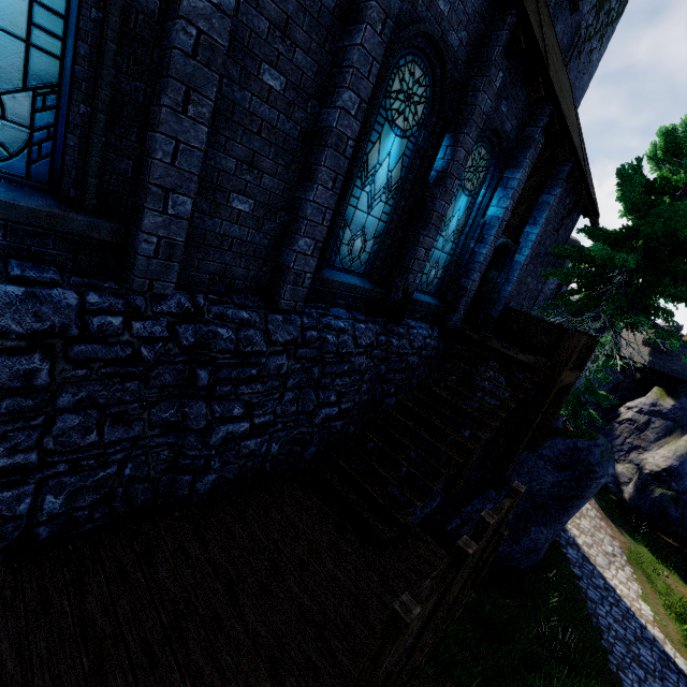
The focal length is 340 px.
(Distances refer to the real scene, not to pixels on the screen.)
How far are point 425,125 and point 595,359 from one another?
26.4 m

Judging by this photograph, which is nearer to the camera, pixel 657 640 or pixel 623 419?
pixel 657 640

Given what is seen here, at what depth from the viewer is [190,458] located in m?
4.84

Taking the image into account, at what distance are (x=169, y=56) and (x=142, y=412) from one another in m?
3.80

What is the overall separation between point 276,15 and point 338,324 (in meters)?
4.23

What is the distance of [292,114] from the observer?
179 inches

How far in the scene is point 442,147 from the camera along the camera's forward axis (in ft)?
22.2

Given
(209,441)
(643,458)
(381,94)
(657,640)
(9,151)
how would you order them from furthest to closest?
(643,458) > (657,640) > (381,94) > (209,441) > (9,151)

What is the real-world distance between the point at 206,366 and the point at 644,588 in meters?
20.7

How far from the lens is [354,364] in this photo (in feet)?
22.2

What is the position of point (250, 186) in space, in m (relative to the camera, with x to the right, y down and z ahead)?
(-1.24, -2.09, 4.57)

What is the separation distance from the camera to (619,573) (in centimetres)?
1512

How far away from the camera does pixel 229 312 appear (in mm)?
4707

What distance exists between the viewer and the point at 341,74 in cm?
450

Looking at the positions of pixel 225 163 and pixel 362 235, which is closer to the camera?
pixel 225 163

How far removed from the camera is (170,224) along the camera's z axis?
3.72m

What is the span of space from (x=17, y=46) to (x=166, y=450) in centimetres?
432

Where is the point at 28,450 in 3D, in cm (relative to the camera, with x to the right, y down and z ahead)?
(-319, 108, 347)

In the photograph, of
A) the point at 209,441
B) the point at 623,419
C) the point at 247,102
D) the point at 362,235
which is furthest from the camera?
the point at 623,419

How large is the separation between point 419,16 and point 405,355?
601 centimetres

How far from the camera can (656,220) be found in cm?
1055

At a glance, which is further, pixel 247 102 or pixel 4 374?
pixel 247 102

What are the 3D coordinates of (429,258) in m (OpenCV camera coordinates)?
(2.10, -2.07, 8.34)
